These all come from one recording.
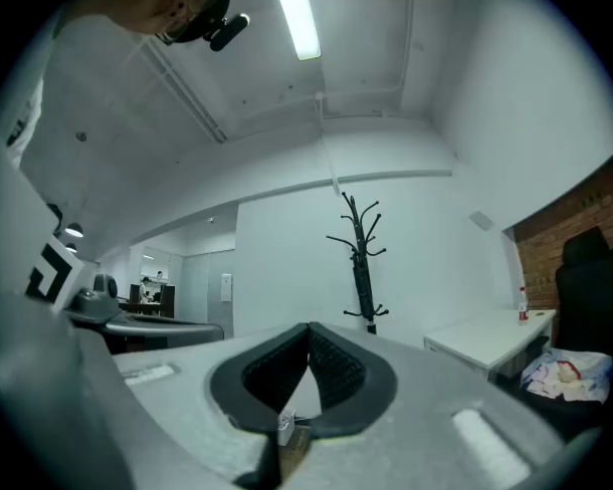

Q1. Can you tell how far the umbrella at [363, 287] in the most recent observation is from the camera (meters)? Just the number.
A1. 0.76

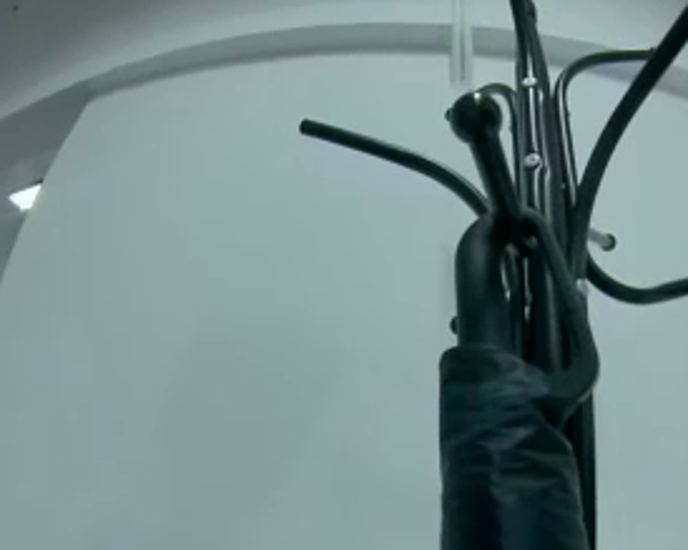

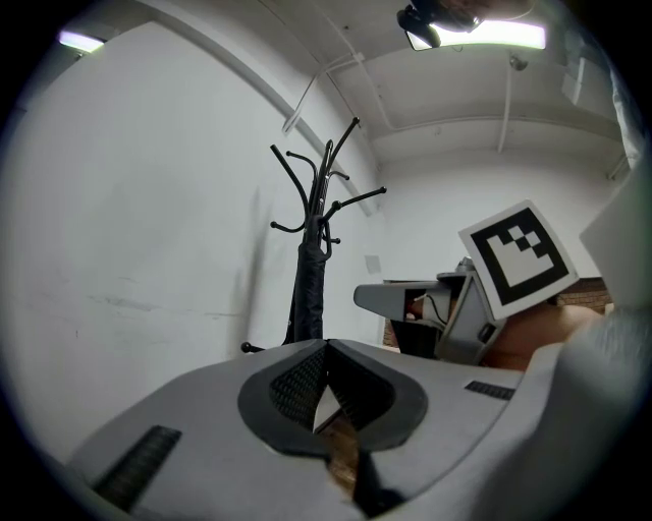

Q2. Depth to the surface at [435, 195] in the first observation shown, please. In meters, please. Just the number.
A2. 1.20

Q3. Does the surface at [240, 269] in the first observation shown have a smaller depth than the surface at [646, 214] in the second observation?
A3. no

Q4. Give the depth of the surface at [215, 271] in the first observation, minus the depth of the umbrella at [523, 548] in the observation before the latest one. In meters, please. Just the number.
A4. 3.88

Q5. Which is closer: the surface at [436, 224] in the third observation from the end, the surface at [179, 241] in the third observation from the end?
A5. surface at [436, 224] in the third observation from the end

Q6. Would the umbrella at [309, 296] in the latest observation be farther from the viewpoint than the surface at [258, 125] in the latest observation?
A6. no

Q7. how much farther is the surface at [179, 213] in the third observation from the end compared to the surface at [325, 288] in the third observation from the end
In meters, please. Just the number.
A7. 0.67

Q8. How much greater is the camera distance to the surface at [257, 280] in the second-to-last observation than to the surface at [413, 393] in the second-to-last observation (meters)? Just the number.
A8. 0.16

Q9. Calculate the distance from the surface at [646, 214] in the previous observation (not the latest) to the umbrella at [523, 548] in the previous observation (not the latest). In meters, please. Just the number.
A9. 0.75

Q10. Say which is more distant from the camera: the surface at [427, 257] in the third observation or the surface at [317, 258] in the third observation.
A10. surface at [427, 257] in the third observation

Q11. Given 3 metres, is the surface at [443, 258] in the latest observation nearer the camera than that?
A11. yes

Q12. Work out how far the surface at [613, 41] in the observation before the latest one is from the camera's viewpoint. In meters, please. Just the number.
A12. 0.81

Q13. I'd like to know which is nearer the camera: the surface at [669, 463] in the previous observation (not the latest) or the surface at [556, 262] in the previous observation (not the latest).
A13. surface at [556, 262] in the previous observation (not the latest)

